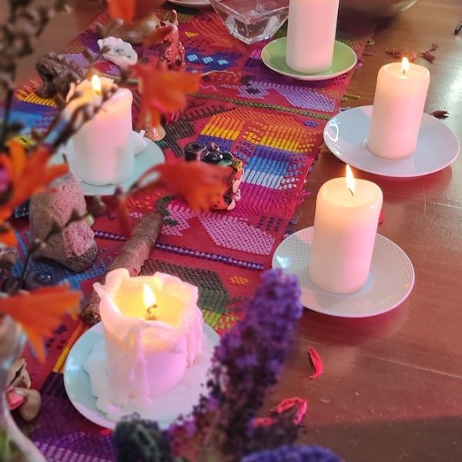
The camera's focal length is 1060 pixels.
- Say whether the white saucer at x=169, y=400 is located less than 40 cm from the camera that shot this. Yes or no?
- No
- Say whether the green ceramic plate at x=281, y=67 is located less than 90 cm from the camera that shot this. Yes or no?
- No
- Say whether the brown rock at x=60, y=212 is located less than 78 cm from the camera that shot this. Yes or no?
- No
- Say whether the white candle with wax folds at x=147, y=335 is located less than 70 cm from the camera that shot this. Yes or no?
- No
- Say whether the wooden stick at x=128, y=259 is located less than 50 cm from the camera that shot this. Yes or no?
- No
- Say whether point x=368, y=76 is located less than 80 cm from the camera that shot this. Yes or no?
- No
